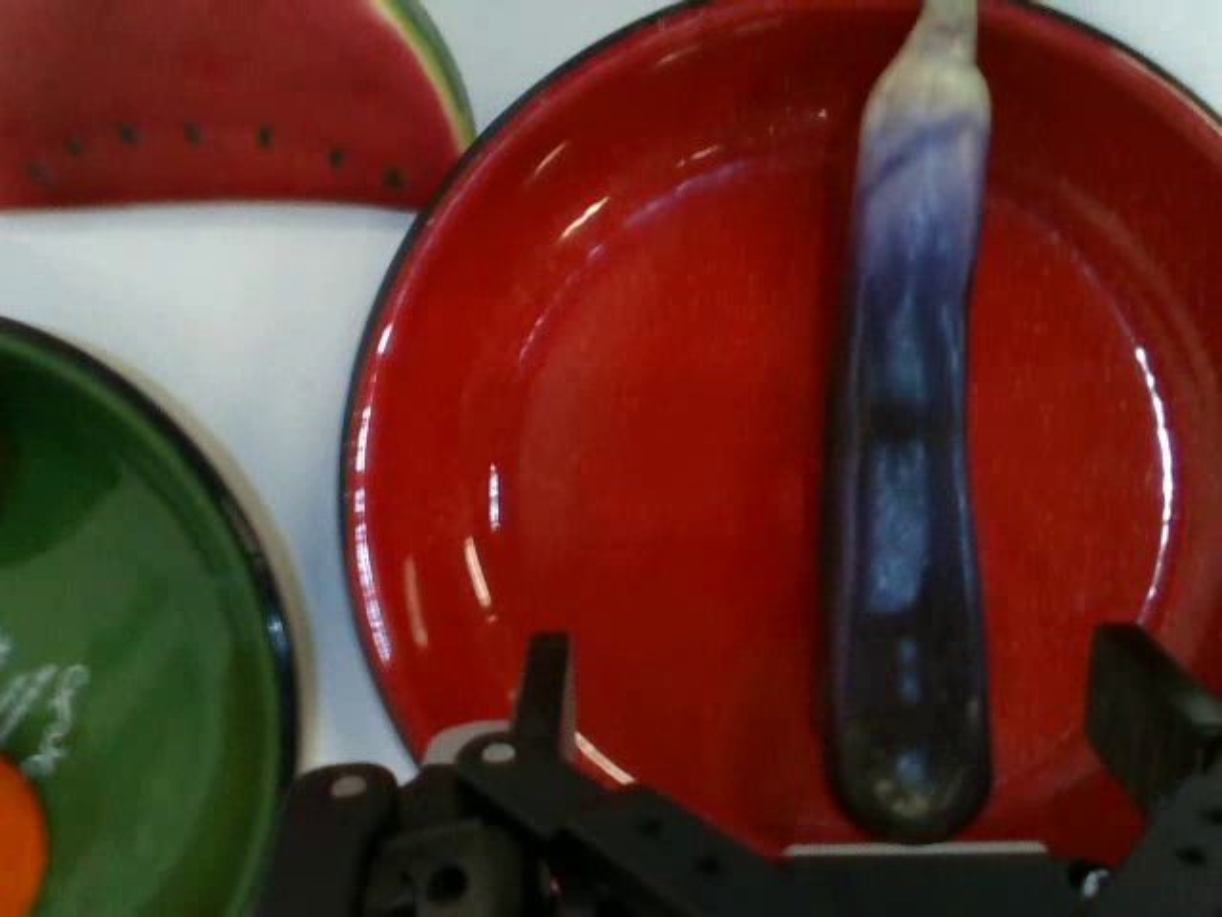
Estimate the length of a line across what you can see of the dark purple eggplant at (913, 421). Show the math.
Real span ~ 3.3 cm
Opposite edges: (827, 421), (965, 421)
Span in the image = 965 - 827 = 138 px
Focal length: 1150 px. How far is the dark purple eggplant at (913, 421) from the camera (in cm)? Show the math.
Distance = focal length * real span / span in the image = 1150 * 3.3 / 138 = 27.5 cm
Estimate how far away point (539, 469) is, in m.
0.319
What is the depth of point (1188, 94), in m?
0.275
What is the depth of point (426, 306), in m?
0.300
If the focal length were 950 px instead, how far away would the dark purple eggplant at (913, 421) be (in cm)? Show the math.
Distance = focal length * real span / span in the image = 950 * 3.3 / 138 = 22.7 cm
